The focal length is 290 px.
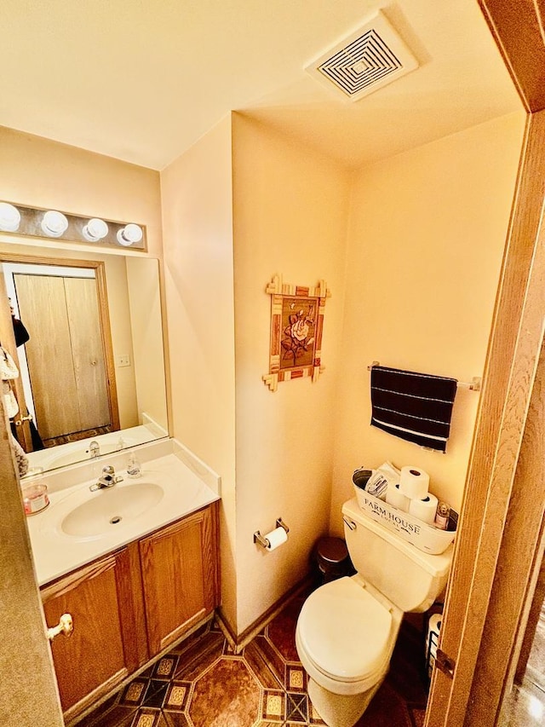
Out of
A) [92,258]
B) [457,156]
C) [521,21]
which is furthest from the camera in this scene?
[92,258]

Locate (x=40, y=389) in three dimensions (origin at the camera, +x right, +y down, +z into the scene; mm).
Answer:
(-1188, 135, 1496)

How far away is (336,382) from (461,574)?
4.14ft

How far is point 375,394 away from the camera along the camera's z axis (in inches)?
61.6

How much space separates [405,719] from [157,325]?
7.47 feet

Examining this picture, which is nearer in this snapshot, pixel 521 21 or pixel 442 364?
pixel 521 21

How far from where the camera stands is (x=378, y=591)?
4.78ft

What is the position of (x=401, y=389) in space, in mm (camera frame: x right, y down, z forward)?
(635, 126, 1439)

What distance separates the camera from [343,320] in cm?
175

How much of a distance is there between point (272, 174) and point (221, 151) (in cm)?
22

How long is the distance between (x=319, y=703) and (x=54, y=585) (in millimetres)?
1191

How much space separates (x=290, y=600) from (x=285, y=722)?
20.9 inches

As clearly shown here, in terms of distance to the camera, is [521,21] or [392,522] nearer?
[521,21]

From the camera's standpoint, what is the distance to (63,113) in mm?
1117

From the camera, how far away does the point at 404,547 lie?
1311 mm

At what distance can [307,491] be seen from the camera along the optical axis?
69.2 inches

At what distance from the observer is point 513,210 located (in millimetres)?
507

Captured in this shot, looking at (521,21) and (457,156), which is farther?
(457,156)

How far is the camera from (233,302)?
3.96 feet

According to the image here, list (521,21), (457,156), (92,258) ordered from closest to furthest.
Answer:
(521,21) → (457,156) → (92,258)

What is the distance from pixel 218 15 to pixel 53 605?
192 cm

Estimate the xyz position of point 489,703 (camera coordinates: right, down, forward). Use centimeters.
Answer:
(41, 64, 55)

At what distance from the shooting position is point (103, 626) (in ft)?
4.05
